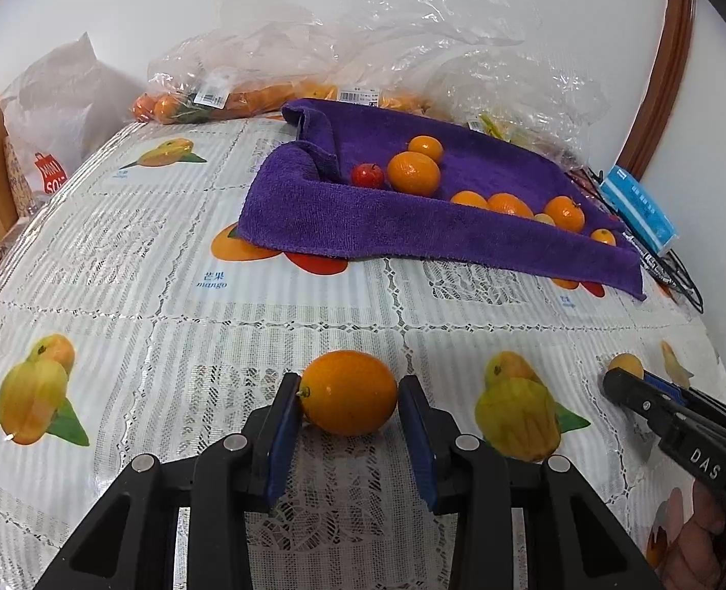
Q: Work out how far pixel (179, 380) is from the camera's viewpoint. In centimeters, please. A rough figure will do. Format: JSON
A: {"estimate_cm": 11}
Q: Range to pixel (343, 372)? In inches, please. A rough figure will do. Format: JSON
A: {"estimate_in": 4}
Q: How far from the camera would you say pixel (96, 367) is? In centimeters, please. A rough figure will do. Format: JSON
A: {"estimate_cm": 10}
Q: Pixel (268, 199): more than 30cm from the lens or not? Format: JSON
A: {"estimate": false}
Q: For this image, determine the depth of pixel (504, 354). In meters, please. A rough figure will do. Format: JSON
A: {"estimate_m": 0.16}
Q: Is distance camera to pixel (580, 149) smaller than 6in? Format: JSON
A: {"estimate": false}
